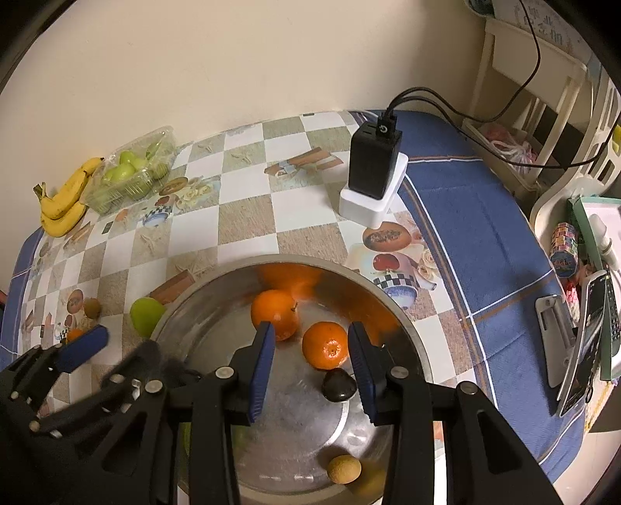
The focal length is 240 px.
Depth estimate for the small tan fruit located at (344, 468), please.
12.7 centimeters

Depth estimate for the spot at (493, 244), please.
22.8 centimeters

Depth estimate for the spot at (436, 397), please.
6.6 centimeters

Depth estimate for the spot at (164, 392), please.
6.2 centimeters

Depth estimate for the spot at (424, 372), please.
14.7 centimeters

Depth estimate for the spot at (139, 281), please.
23.4 centimeters

